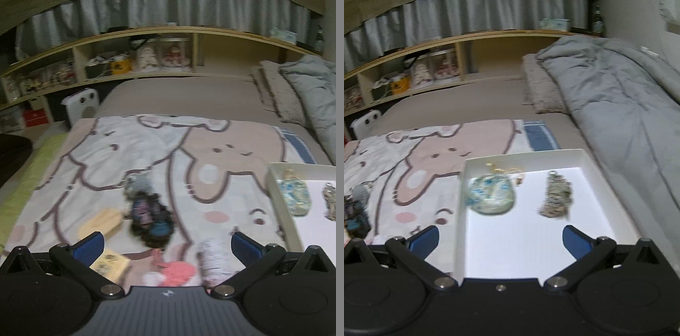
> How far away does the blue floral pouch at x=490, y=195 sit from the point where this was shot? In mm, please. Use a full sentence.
The camera depth at the blue floral pouch at x=490, y=195 is 349 millimeters.
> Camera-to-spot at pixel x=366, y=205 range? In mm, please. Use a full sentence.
The picture puts the spot at pixel x=366, y=205 at a depth of 363 millimeters.
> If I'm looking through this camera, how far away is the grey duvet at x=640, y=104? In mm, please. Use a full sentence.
Measured from the camera, the grey duvet at x=640, y=104 is 460 millimeters away.
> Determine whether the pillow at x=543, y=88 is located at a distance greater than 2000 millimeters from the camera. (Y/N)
N.
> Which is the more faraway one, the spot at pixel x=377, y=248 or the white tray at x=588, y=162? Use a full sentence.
Comparing how far the spot at pixel x=377, y=248 and the white tray at x=588, y=162 are from the camera, the farther is the white tray at x=588, y=162.
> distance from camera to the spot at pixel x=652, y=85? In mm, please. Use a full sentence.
Seen from the camera, the spot at pixel x=652, y=85 lies at a depth of 508 millimeters.
